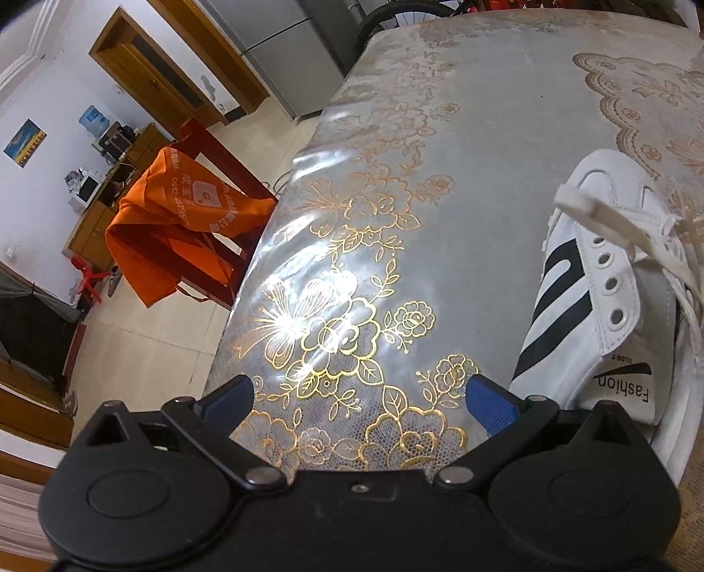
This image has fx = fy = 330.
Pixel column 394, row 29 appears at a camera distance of 19 in.
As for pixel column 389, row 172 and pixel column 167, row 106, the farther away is pixel column 167, row 106.
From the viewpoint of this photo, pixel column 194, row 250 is 28 in away.
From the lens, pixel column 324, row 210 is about 11 in away.
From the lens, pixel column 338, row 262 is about 10 in away.
